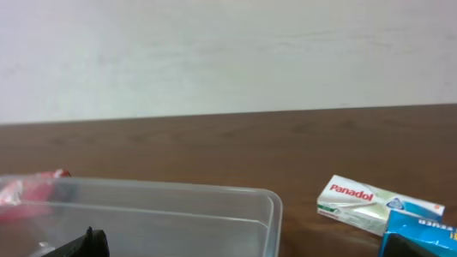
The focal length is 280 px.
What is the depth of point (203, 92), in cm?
59.8
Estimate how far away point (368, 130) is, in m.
0.506
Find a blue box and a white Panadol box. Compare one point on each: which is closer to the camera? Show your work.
Blue box: pixel (453, 249), depth ≈ 16.1 cm
White Panadol box: pixel (375, 204), depth ≈ 30.2 cm
Comparison: 16.1 < 30.2
Answer: blue box
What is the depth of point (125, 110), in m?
0.656
